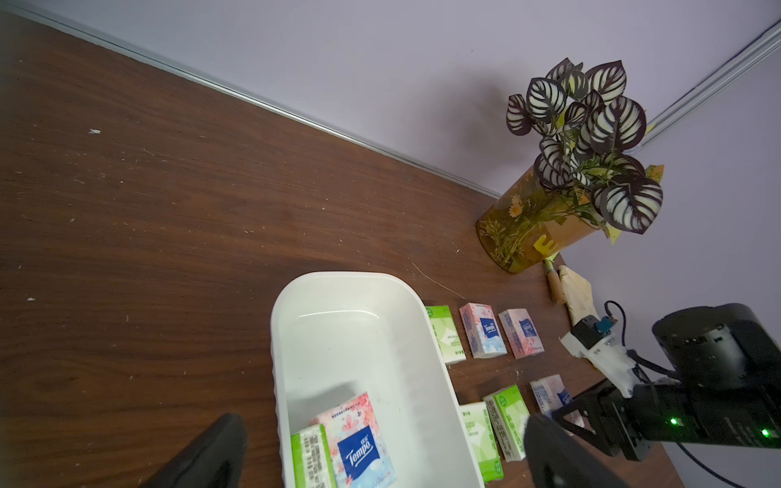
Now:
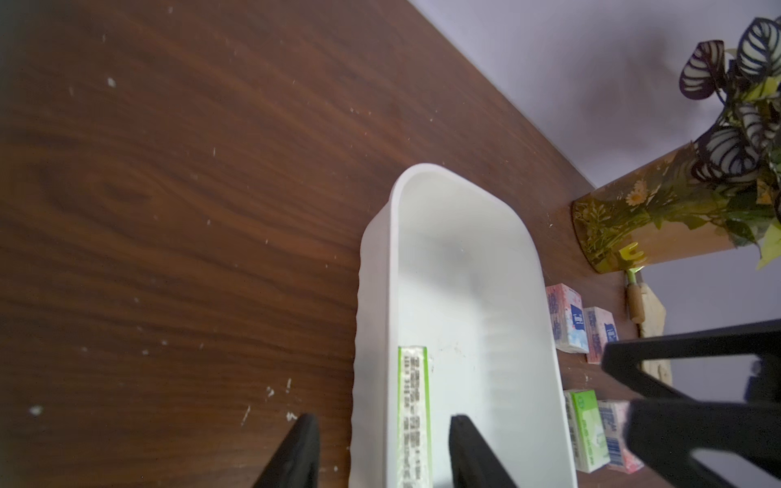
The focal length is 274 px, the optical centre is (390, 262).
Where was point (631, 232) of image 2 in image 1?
[525, 235]
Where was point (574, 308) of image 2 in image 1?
[484, 320]
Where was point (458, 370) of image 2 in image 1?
[382, 414]
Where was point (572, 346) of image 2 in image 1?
[489, 353]
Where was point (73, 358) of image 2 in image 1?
out of view
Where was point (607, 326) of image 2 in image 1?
[522, 322]
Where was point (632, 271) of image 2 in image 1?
[549, 259]
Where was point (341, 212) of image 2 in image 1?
[250, 321]
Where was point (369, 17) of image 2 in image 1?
[252, 145]
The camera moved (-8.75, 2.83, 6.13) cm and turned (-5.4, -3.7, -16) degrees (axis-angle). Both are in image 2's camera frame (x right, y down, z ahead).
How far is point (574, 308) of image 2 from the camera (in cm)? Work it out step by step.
Same point in image 1: (484, 320)
Lens distortion: small
With the camera's turn undone = (484, 320) rotated by (5.4, 3.7, 16) degrees = (486, 321)
Shift in x = 486 - 574 = -88 px
Pixels from centre = 486 - 390 = 96 px
Depth = (focal length * move right - pixels from centre * move ahead) / shift = (274 * (-8.75) - 96 * 6.13) / (-88) = (-2397.5 - 588.48) / (-88) = -2985.98 / (-88) = 33.9 cm
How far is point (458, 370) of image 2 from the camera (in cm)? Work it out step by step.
Same point in image 1: (382, 414)
Lens distortion: small, but non-square pixels can throw off triangulation
Estimated depth ~ 24.5 cm
